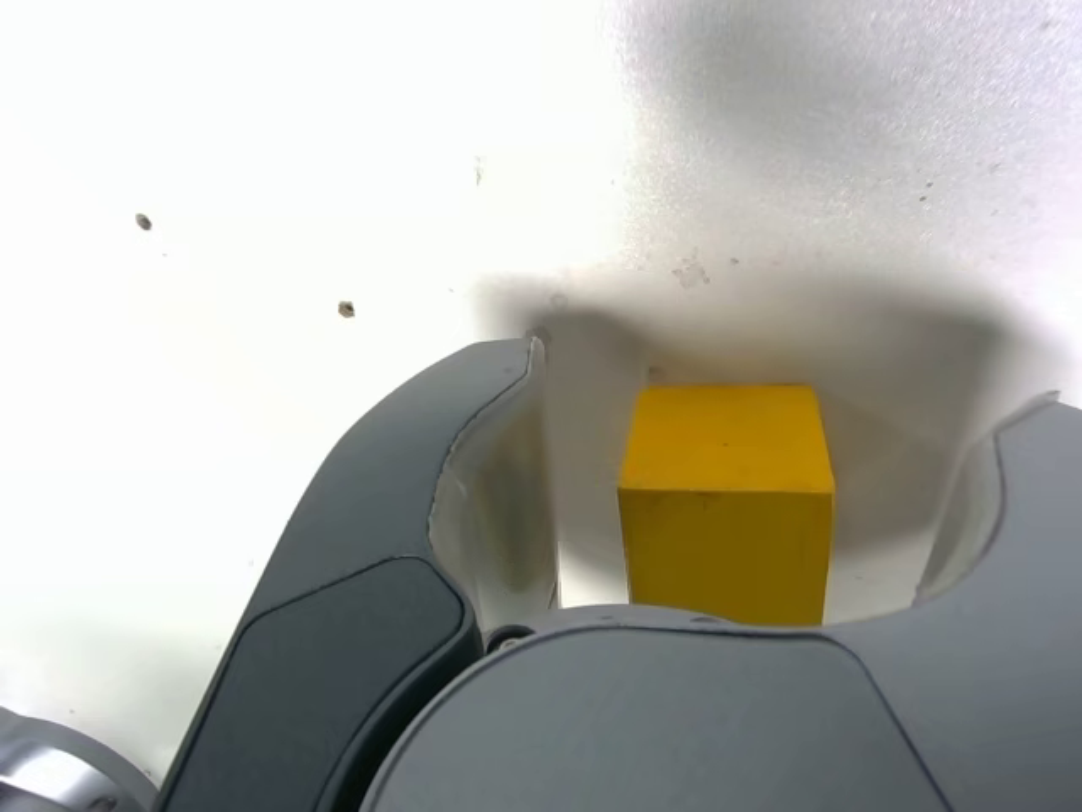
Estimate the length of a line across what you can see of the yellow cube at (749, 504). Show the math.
Actual span: about 3.7 cm
Edges: (619, 504), (832, 504)
Span in pixels = 832 - 619 = 213 px
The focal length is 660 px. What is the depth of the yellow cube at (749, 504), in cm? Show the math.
Distance from the camera = focal length * actual span / span in pixels = 660 * 3.7 / 213 = 11.5 cm
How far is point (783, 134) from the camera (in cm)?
12.4
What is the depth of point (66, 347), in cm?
20.1
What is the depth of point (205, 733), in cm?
6.2
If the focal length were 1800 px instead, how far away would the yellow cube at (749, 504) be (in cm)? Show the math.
Distance from the camera = focal length * actual span / span in pixels = 1800 * 3.7 / 213 = 31.3 cm
